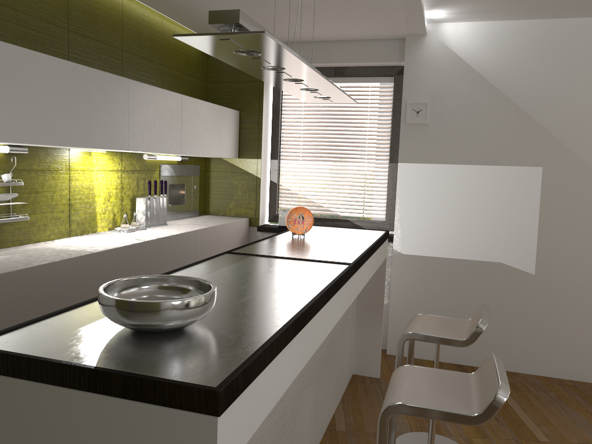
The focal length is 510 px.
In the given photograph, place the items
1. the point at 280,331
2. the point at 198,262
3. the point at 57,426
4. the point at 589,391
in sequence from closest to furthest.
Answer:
the point at 57,426, the point at 280,331, the point at 198,262, the point at 589,391

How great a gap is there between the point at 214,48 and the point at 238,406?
126 cm

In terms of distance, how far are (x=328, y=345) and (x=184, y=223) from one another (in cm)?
173

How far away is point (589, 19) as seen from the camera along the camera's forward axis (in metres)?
3.76

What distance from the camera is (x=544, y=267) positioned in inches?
158

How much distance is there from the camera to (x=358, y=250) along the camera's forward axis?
2855mm

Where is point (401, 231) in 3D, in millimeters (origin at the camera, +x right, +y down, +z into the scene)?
(883, 80, 4292)

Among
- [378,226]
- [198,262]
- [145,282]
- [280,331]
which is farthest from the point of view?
[378,226]

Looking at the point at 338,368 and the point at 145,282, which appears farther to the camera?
the point at 338,368

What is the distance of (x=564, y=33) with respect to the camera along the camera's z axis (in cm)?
382

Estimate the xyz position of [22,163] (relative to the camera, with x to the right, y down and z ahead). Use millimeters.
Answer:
(-1483, -315, 2777)

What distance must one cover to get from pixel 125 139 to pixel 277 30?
5.67 ft

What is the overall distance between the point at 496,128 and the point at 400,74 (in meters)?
0.95

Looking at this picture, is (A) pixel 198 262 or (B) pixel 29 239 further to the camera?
(B) pixel 29 239

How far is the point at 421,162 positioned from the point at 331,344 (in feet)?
6.04

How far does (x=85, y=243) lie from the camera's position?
297 centimetres

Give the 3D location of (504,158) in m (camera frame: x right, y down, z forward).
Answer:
(1.63, -0.50, 4.02)

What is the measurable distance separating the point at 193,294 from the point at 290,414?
105 cm

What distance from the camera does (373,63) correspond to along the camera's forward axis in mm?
4393

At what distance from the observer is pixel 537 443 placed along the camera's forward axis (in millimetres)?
3044

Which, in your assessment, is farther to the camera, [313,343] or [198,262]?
[198,262]

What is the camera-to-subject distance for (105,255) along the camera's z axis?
278 centimetres

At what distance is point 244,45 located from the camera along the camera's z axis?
5.81 feet
